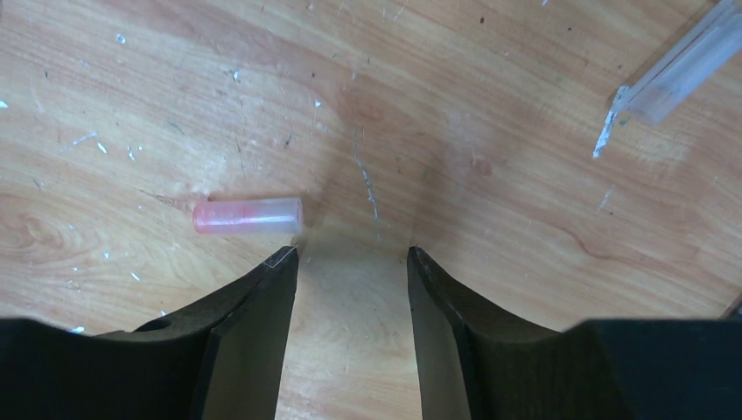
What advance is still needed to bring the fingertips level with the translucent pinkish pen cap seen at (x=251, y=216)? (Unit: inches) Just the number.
0.4
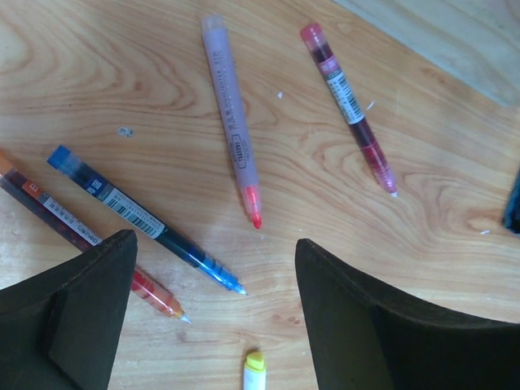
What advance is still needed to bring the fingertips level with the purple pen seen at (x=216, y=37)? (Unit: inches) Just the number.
2.9
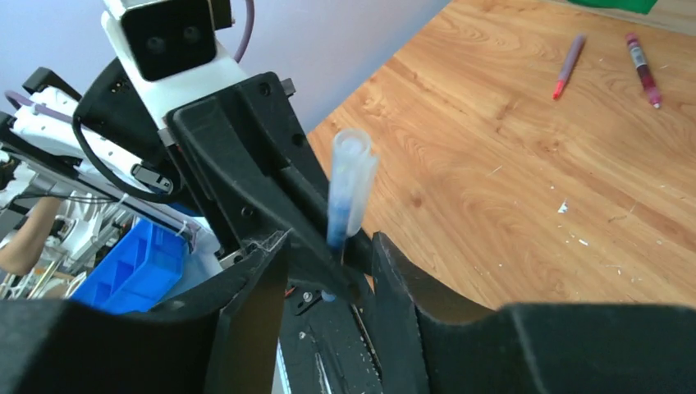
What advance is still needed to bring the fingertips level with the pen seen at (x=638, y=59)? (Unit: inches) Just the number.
11.2
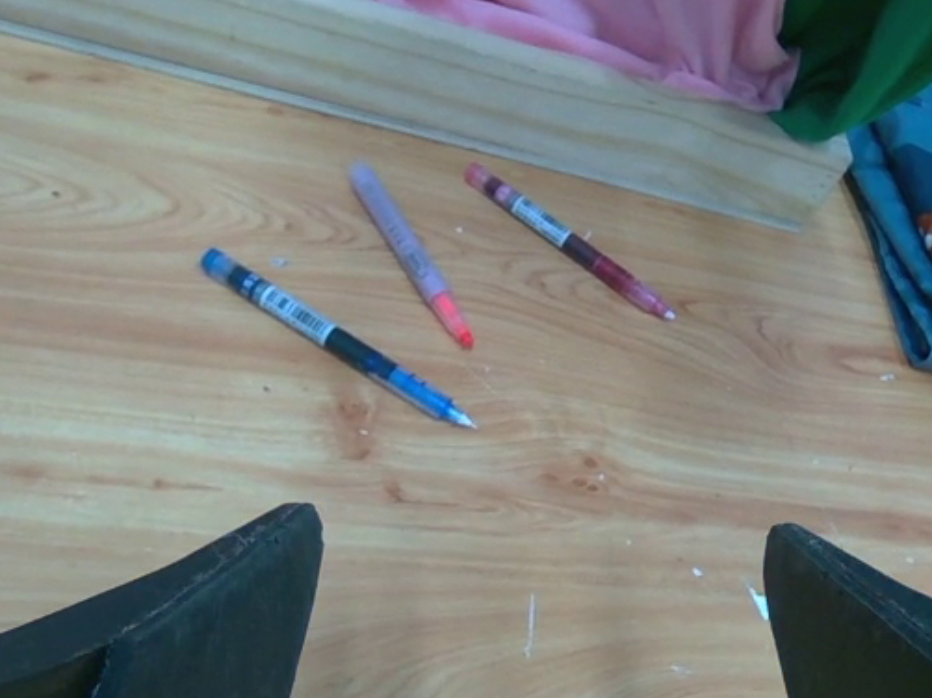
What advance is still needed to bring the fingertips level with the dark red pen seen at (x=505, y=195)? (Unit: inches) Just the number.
9.6
